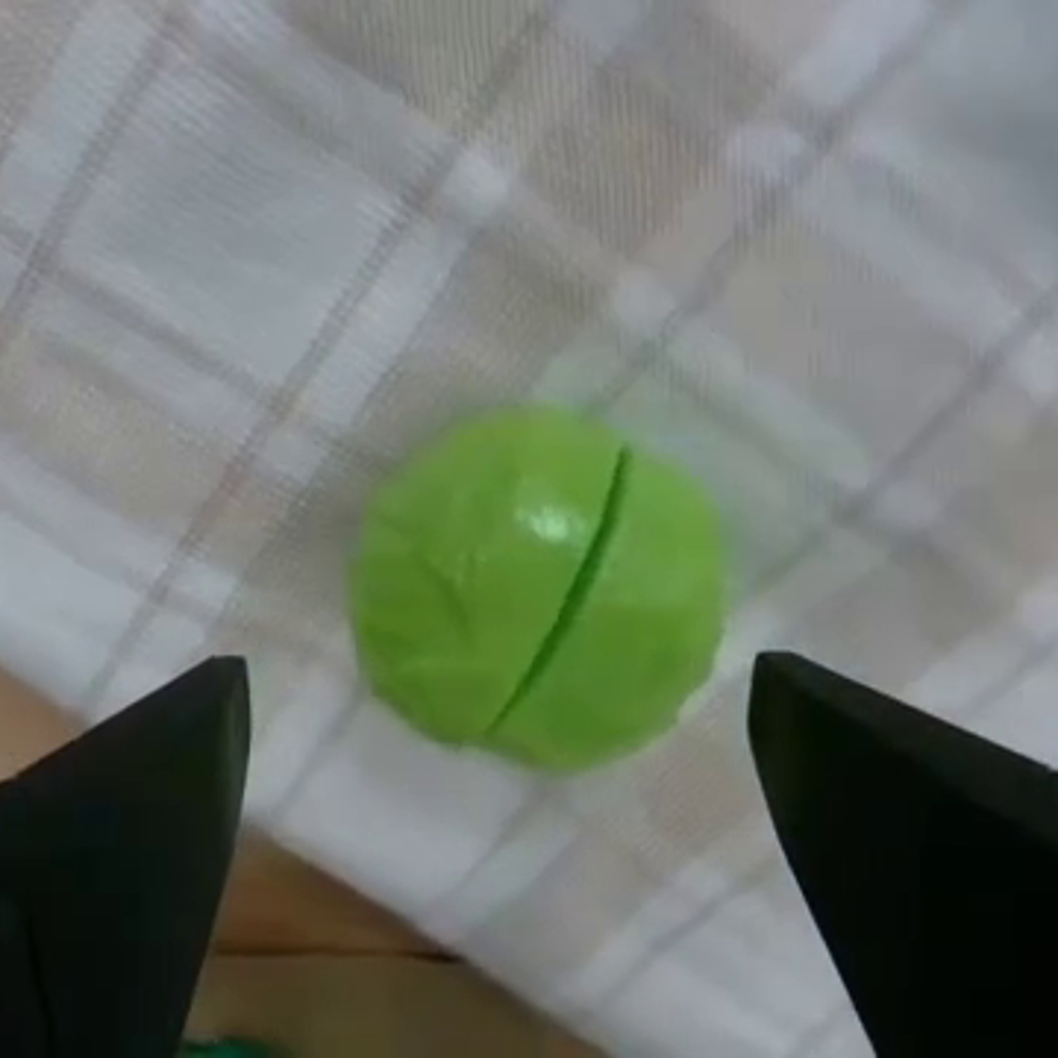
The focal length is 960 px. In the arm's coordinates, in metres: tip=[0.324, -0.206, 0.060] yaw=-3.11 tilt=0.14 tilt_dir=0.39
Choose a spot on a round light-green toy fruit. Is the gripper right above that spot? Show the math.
Round light-green toy fruit: at (542, 583)
Going straight down, the gripper lands at: (517, 655)
Gap right in the image ~ 0.002 m
Gap up in the image ~ 0.009 m
Image right, in the arm's axes = (cos(yaw), sin(yaw)) = (cos(-3.11), sin(-3.11)) = (-1.000, -0.032)
Image up, in the arm's axes = (-sin(yaw), cos(yaw)) = (0.032, -1.000)
Move = gap right * image right + gap up * image up = 0.002 * (-1.000, -0.032) + 0.009 * (0.032, -1.000) = (-0.002, -0.009) m
New position = tip + move = (0.324, -0.206) + (-0.002, -0.009) = (0.322, -0.215) m
Length of the move = sqrt((-0.002)**2 + (-0.009)**2) = 0.009 m
Lined up (within 0.02 m)? 0.009 < 0.02, so yes
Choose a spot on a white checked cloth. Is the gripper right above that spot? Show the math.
White checked cloth: at (991, 327)
Going straight down, the gripper lands at: (517, 655)
Gap right in the image ~ 0.063 m
Gap up in the image ~ 0.034 m
Image right, in the arm's axes = (cos(yaw), sin(yaw)) = (cos(-3.11), sin(-3.11)) = (-1.000, -0.032)
Image up, in the arm's axes = (-sin(yaw), cos(yaw)) = (0.032, -1.000)
Move = gap right * image right + gap up * image up = 0.063 * (-1.000, -0.032) + 0.034 * (0.032, -1.000) = (-0.062, -0.036) m
New position = tip + move = (0.324, -0.206) + (-0.062, -0.036) = (0.262, -0.242) m
Length of the move = sqrt((-0.062)**2 + (-0.036)**2) = 0.072 m
Lined up (within 0.02 m)? 0.072 >= 0.02, so no
